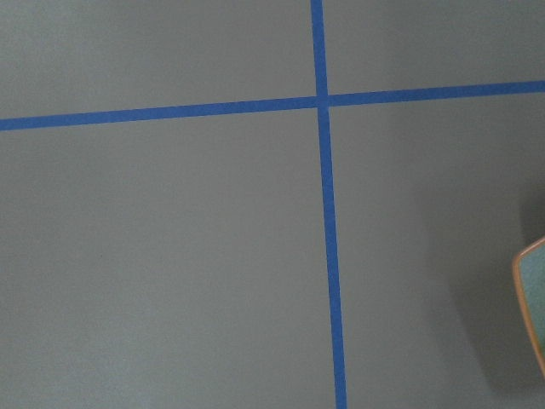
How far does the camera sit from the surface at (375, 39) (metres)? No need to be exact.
0.34 m
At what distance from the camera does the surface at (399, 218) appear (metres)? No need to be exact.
0.35 m
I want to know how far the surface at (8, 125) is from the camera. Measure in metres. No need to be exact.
0.35 m
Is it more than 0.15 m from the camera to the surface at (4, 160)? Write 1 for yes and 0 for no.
1
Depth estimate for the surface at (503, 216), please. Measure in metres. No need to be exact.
0.35 m
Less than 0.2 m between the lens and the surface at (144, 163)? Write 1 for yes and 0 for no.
0
